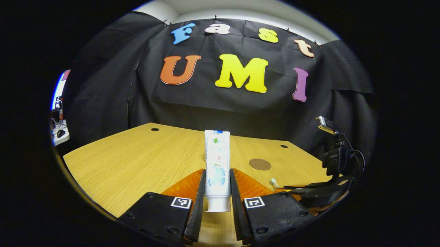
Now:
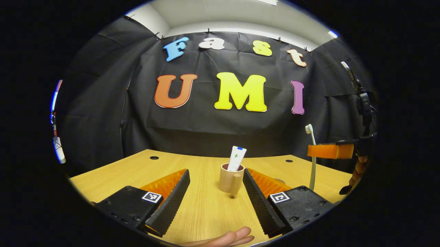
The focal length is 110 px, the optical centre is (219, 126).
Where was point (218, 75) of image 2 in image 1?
[220, 56]
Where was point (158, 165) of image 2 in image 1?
[158, 135]
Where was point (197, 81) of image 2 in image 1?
[200, 61]
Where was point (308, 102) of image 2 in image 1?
[311, 91]
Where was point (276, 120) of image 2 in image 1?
[275, 102]
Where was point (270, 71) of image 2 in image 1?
[274, 56]
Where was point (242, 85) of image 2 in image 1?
[244, 66]
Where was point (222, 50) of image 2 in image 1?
[227, 35]
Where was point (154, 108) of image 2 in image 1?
[159, 85]
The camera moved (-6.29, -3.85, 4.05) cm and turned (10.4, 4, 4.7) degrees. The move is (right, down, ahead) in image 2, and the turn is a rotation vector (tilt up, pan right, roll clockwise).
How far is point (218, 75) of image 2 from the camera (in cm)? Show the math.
In image 1: (220, 56)
Lens distortion: too large to triangulate
Depth ≈ 63.9 cm
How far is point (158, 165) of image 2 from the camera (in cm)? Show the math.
In image 1: (158, 135)
Lens distortion: too large to triangulate
Depth ≈ 40.4 cm
